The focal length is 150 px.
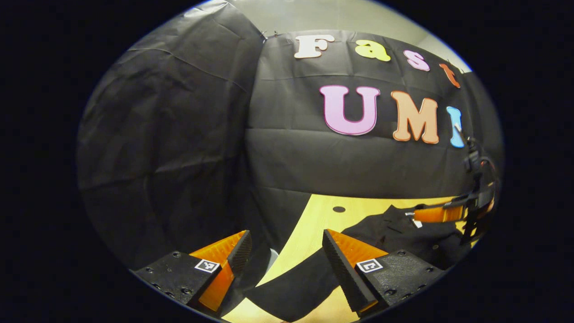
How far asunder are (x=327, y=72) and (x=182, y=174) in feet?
2.83

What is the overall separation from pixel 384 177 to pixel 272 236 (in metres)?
0.82

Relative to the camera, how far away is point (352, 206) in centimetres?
52.1

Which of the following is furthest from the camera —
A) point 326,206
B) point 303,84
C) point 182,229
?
point 303,84

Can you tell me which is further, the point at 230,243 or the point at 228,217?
the point at 228,217

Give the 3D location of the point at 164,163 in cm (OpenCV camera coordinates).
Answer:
(-33.2, 0.4, 28.3)

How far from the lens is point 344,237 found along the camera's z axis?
11.0 cm

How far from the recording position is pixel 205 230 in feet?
1.37

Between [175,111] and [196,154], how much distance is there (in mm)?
172

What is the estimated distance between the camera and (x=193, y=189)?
0.39 meters

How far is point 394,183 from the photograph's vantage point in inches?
23.23

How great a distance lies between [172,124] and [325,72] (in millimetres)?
778

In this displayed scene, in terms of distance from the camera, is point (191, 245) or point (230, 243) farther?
point (191, 245)

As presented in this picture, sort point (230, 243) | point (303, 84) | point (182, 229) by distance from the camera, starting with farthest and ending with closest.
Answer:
point (303, 84), point (182, 229), point (230, 243)

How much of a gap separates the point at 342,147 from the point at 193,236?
2.516 ft

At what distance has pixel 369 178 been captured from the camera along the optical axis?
633mm

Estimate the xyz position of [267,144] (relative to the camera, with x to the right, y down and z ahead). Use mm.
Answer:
(-105, -100, 754)

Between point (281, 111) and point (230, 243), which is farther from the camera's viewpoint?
point (281, 111)

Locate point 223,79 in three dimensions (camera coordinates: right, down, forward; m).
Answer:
(-0.263, -0.385, 0.458)

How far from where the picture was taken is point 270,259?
2.865ft

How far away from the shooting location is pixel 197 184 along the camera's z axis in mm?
405

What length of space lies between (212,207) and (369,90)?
3.105 feet

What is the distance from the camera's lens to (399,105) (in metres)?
0.51
